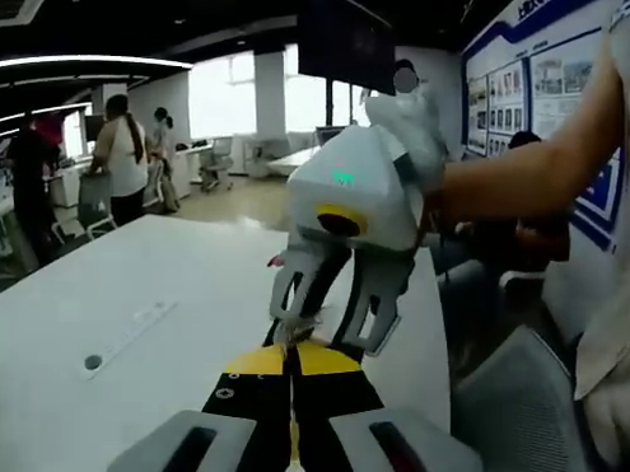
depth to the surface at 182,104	4.87 meters
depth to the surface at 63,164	3.74 meters
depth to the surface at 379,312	0.16 meters
